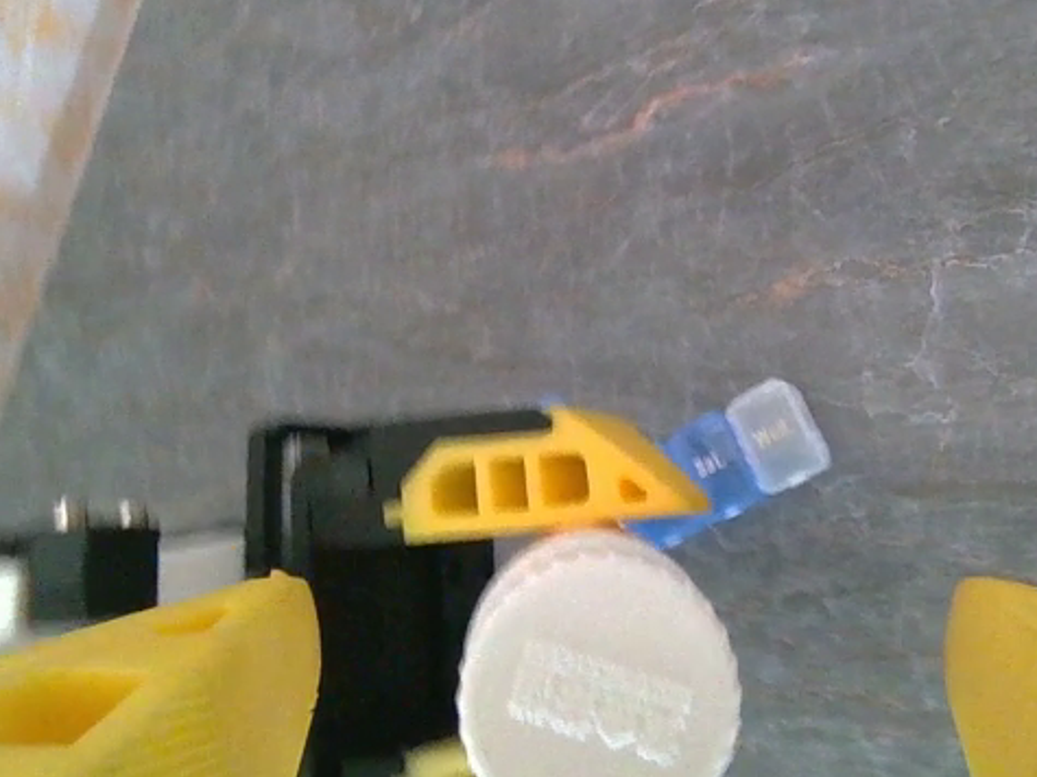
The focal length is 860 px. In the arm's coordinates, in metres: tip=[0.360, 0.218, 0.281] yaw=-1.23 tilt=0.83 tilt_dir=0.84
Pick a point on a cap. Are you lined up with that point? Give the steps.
Cap: pixel (599, 699)
Going straight down, the gripper lands at: (950, 545)
Offset right in the image ≈ -0.019 m
Offset up in the image ≈ -0.015 m
Image right, in the arm's axes = (cos(yaw), sin(yaw)) = (cos(-1.23), sin(-1.23)) = (0.334, -0.942)
Image up, in the arm's axes = (-sin(yaw), cos(yaw)) = (0.942, 0.334)
Move = offset right × image right + offset up × image up = -0.019 × (0.334, -0.942) + (-0.015) × (0.942, 0.334) = (-0.020, 0.013) m
New position = tip + move = (0.360, 0.218) + (-0.020, 0.013) = (0.340, 0.231) m
Distance to move = √((-0.020)² + 0.013²) = 0.024 m
Lined up (within 0.02 m)? 0.024 ≥ 0.02, so no
